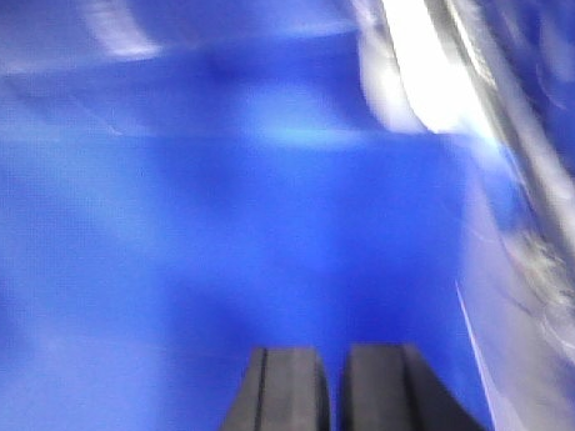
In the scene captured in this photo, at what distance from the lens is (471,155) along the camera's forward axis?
301 millimetres

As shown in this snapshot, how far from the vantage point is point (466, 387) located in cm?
25.9

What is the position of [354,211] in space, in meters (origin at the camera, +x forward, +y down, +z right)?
(0.351, -0.002, 0.038)

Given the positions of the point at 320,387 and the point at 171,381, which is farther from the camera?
the point at 171,381

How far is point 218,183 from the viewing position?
369mm

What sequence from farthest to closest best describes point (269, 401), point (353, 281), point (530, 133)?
point (530, 133) → point (353, 281) → point (269, 401)

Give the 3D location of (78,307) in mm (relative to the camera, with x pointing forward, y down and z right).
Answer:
(468, 68, -154)

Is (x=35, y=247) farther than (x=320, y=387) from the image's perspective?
Yes

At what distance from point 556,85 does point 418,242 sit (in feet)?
0.929

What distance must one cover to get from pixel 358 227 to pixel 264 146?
7.2 centimetres

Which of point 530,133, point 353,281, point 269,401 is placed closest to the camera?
point 269,401

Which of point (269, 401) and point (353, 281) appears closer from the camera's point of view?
point (269, 401)

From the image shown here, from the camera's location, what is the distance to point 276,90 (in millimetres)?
498

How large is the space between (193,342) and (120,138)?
0.163 meters

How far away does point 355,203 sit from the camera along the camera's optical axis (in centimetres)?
34.7

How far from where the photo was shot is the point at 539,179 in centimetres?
54.7

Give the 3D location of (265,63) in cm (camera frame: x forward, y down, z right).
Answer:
(48.9, -12.0, -1.7)

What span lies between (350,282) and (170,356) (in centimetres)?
15.2

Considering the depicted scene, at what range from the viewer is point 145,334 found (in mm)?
462

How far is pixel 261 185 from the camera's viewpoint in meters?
0.358

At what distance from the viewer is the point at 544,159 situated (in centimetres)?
56.4

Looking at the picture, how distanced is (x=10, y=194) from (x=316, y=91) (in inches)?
9.30

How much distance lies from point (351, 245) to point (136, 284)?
0.537 ft
